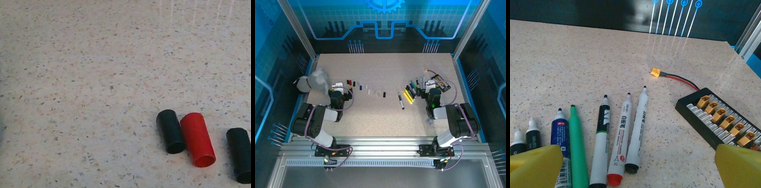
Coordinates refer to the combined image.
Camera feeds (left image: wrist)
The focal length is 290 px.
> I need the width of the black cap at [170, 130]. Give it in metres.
The black cap at [170, 130]: about 0.014 metres.
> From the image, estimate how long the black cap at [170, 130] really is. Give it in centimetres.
Around 3.3 centimetres, longest side.
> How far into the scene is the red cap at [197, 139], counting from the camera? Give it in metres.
The camera is 0.196 metres from the red cap at [197, 139].
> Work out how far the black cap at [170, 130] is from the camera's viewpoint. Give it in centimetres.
20.4 centimetres.
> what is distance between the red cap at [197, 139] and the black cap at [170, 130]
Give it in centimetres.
Straight line: 2.0 centimetres.
